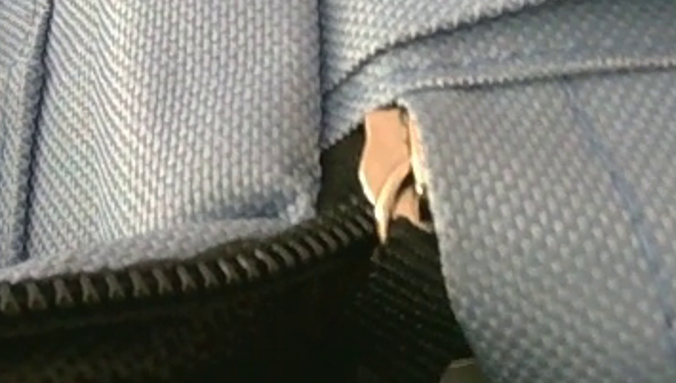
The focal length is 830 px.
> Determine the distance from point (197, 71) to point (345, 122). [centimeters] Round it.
2 cm
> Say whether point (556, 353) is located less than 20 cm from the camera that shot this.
Yes
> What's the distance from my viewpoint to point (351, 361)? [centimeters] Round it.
8 cm
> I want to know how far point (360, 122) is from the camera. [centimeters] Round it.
9 cm
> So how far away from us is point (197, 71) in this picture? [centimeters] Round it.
9 cm
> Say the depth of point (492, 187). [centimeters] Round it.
8 cm
